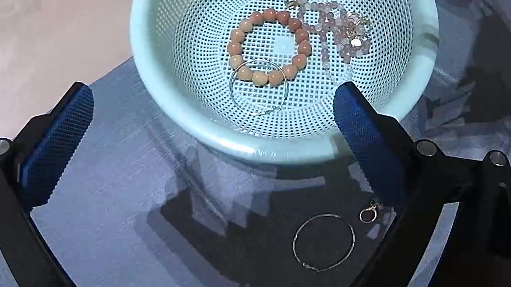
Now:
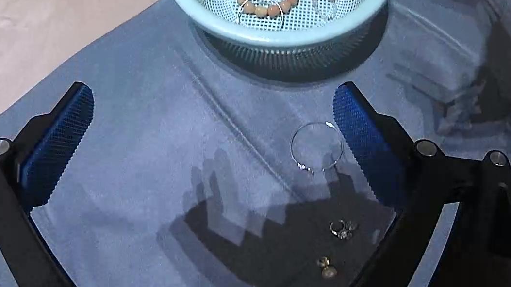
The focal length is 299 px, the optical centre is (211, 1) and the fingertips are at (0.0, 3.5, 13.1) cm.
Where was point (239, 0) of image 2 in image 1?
[231, 62]
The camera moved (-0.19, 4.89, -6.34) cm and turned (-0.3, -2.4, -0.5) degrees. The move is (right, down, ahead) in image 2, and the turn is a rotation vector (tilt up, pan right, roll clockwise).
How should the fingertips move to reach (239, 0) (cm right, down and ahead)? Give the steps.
Same point in image 1: (231, 62)
Lens distortion: small
Corrected for the turn = (231, 62) rotated by (0.3, 2.4, 0.5) degrees = (243, 61)
Disparity in y = 61 - 0 = 61 px
Pixels from centre = 61 - 1 = 60 px
Depth = (focal length × move down - pixels from centre × move ahead) / disparity = (299 × 4.89 - 60 × (-6.34)) / 61 = (1462.11 - (-380.4)) / 61 = 1842.51 / 61 = 30.2 cm
Right of the camera = (x - centre x) × depth / focal length = (239 - 211) × 30.2 / 299 = 2.8 cm
Down from the camera = (y - centre y) × depth / focal length = (0 - 1) × 30.2 / 299 = -0.1 cm
Offset = (right, down, depth) - fingertips = (2.8, -0.1, 30.2) - (0.0, 3.5, 13.1) = (2.8, -3.6, 17.1) cm
If I closed now, would that point be between the fingertips? no
